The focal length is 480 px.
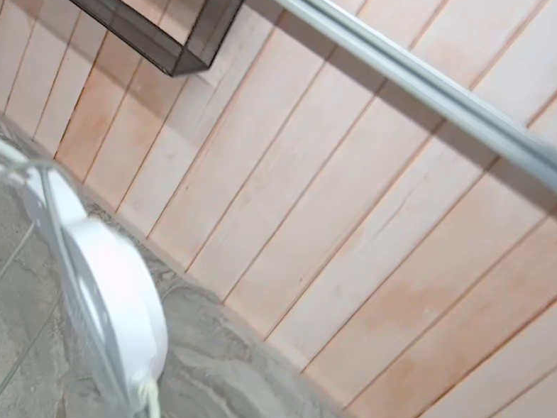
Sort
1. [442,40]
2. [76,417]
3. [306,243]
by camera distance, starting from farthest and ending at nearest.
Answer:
[306,243], [442,40], [76,417]

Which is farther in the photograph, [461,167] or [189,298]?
[189,298]

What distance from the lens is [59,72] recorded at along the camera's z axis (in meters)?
0.674

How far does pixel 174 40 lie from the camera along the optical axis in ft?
1.851

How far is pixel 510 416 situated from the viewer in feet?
2.209

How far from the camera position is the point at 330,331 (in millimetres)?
695

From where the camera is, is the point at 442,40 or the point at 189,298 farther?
the point at 189,298

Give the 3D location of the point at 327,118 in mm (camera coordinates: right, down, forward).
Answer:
(53, -107, 618)

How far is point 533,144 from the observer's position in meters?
0.535

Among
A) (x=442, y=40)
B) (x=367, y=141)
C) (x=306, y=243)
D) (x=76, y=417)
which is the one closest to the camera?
(x=76, y=417)

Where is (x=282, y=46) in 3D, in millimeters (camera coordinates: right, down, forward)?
(0, -190, 603)

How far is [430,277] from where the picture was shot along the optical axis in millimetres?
648

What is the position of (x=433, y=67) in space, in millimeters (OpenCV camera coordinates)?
(161, -149, 577)

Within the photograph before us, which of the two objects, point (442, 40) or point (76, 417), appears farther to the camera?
point (442, 40)

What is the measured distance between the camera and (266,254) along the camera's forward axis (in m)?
0.686

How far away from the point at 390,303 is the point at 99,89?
0.489 meters

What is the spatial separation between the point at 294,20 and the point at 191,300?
366 mm

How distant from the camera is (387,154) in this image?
61.5 centimetres

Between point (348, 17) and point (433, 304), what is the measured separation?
1.127 ft

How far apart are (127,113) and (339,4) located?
31.8 centimetres

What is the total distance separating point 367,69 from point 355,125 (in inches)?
2.50

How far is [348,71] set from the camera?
596mm

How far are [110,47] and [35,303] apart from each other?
360 mm
